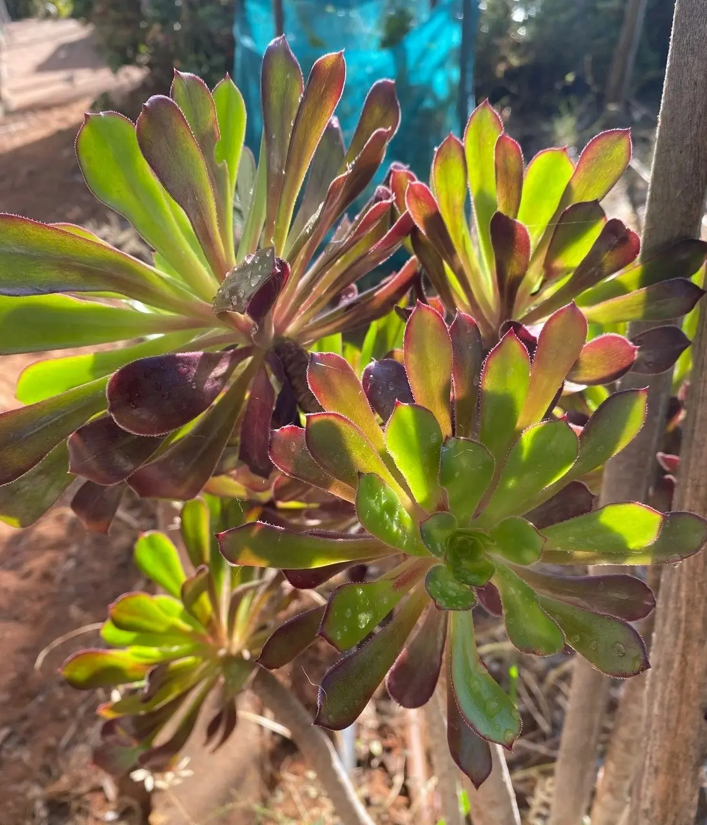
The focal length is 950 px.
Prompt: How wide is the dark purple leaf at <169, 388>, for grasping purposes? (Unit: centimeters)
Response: 2.6cm.

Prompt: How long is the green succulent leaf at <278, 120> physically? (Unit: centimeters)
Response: 8.4cm.

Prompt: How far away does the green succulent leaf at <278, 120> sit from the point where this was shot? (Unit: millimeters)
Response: 391mm.

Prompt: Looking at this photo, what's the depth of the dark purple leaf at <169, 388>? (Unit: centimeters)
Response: 33.0cm.

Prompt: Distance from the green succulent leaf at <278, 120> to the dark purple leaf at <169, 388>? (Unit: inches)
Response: 5.2in.

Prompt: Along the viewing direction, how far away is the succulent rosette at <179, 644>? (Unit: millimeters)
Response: 526mm.

